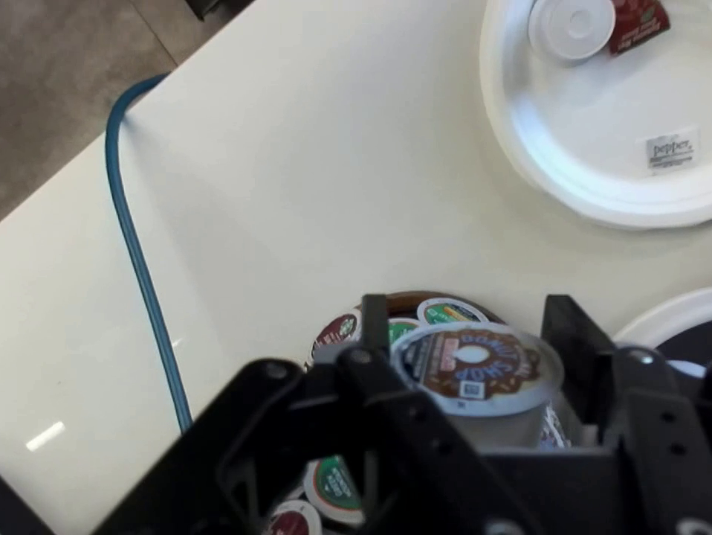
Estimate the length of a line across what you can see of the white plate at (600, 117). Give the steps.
Physical size ~ 12.3 cm
Opposite edges: (658, 35), (658, 228)
Apparent size = 228 - 35 = 193 px
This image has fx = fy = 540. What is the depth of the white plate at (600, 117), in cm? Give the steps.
Depth = focal length * physical size / apparent size = 540 * 12.3 / 193 = 34.4 cm
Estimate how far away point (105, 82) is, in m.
1.301
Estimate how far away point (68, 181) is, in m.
0.425
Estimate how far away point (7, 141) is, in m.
1.371
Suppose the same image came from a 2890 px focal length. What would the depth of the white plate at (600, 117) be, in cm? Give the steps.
Depth = focal length * physical size / apparent size = 2890 * 12.3 / 193 = 184.2 cm
